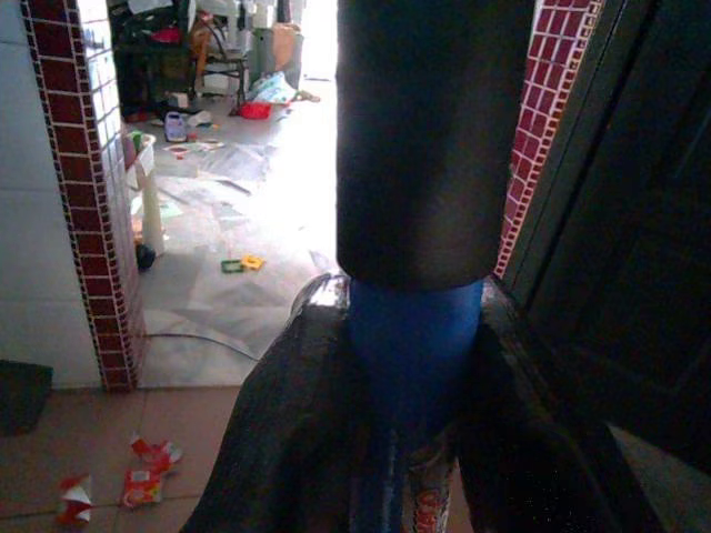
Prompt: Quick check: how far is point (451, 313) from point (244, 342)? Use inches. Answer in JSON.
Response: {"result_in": 49.5}

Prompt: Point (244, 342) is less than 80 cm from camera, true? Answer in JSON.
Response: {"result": false}

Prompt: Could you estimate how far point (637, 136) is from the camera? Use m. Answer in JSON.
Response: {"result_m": 0.943}

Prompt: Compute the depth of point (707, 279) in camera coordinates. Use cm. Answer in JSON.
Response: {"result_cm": 95.9}

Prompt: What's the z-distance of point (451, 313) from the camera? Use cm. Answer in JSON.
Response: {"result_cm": 6.3}

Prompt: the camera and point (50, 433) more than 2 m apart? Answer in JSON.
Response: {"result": false}

